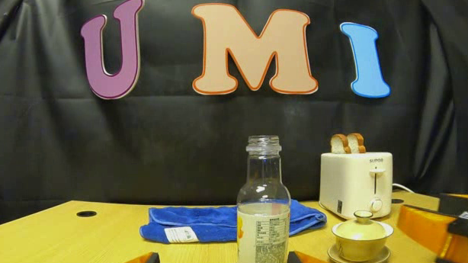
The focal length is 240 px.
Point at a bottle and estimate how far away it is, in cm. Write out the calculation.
Location: (262, 215)
Endpoints: (236, 210), (290, 210)
Apparent size = 290 - 236 = 54 px
Real size ≈ 5.6 cm
Distance = focal length × real size / apparent size = 240 × 5.6 / 54 = 24.9 cm
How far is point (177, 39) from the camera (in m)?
0.606
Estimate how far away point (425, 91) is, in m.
0.630
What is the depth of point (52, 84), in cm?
60.8
